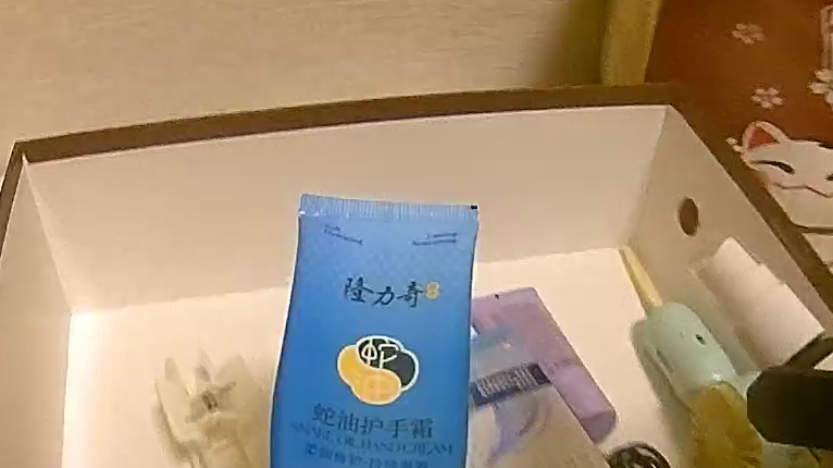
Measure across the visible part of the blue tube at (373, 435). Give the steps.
Physical size: about 3.9 cm
Edge pixels: (272, 428), (465, 442)
Size in the image = sqrt((465 - 272)^2 + (442 - 428)^2) = 194 px
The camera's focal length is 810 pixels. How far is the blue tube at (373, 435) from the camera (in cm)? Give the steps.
Distance = focal length * physical size / size in the image = 810 * 3.9 / 194 = 16.3 cm
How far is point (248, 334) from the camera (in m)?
0.427
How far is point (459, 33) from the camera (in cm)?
54.9
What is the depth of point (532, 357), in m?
0.369
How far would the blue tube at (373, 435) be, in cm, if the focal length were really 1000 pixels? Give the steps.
Distance = focal length * physical size / size in the image = 1000 * 3.9 / 194 = 20.1 cm
